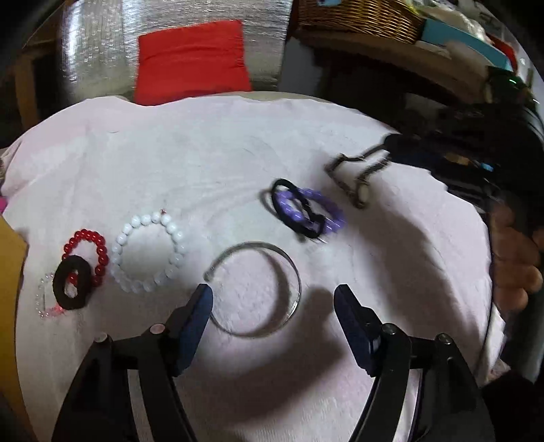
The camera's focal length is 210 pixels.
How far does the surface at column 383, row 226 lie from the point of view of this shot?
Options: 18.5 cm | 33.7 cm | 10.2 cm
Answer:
18.5 cm
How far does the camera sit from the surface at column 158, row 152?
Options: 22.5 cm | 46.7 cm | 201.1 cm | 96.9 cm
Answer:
22.5 cm
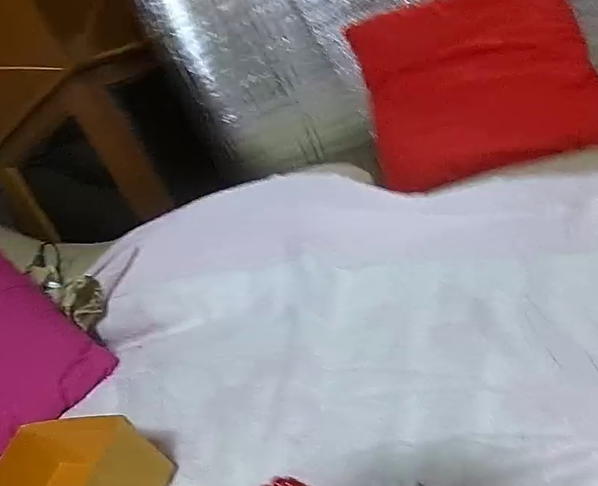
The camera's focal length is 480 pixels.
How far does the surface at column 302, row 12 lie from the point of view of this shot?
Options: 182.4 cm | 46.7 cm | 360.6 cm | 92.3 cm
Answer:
92.3 cm
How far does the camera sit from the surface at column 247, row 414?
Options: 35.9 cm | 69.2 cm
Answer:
35.9 cm
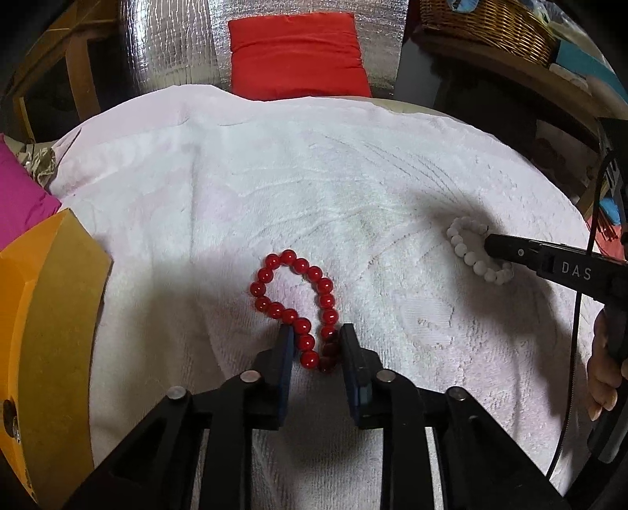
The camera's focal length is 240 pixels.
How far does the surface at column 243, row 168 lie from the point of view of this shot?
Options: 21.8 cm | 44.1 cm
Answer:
21.8 cm
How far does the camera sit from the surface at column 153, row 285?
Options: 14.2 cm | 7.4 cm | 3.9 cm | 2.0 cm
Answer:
14.2 cm
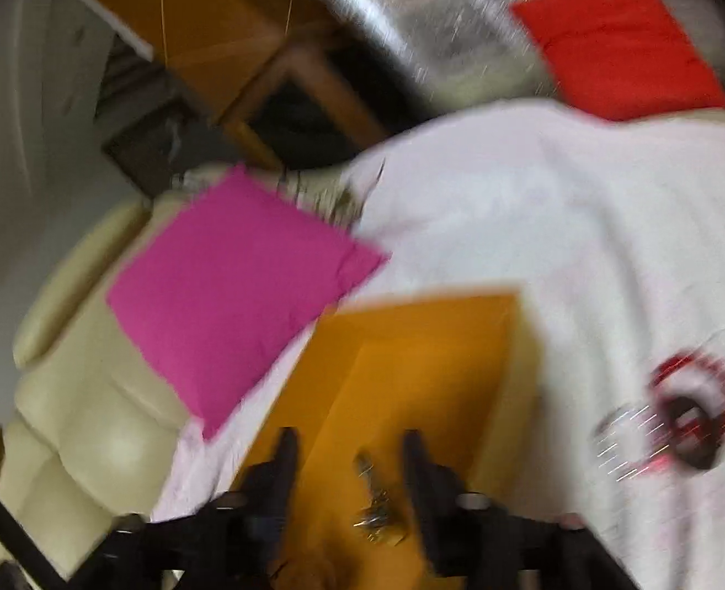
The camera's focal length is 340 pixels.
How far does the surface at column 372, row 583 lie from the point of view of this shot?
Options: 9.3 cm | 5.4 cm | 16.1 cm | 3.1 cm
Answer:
16.1 cm
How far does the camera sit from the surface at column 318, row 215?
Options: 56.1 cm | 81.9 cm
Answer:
56.1 cm
